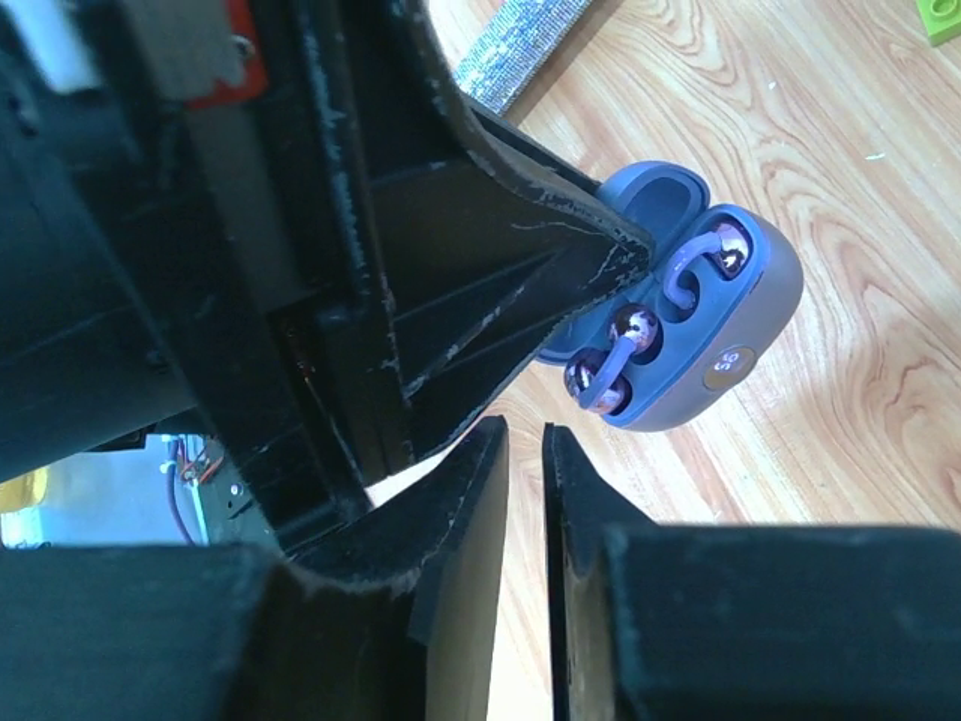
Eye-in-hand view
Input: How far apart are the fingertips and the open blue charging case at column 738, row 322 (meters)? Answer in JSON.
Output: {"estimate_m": 0.056}
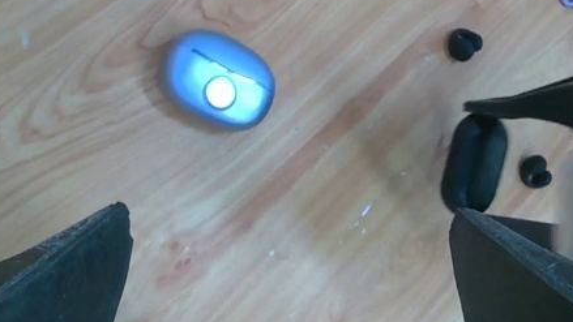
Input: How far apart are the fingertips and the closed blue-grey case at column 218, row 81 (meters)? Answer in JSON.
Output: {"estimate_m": 0.157}
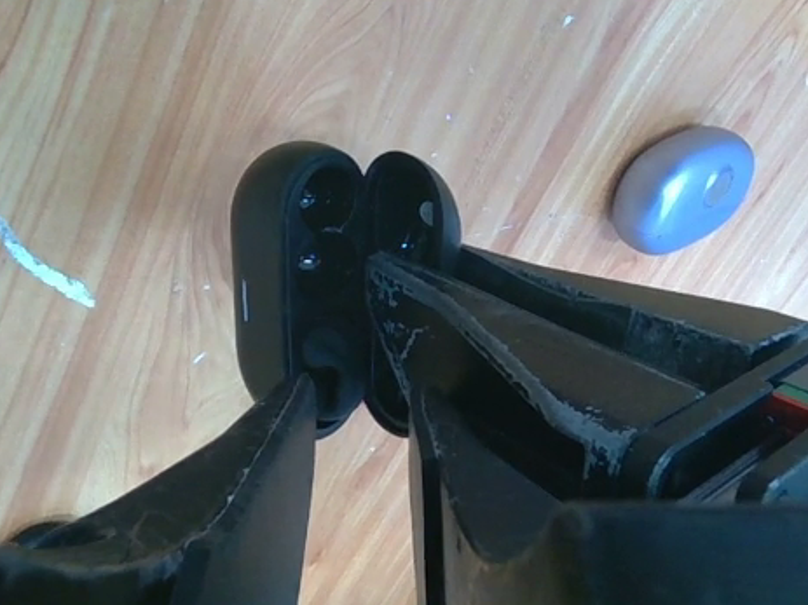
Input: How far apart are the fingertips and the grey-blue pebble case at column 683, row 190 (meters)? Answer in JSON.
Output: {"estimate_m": 0.179}
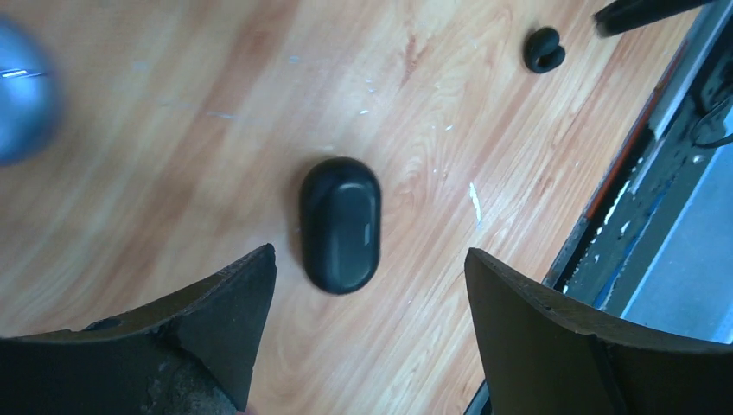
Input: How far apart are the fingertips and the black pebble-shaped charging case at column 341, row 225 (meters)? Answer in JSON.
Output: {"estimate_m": 0.023}
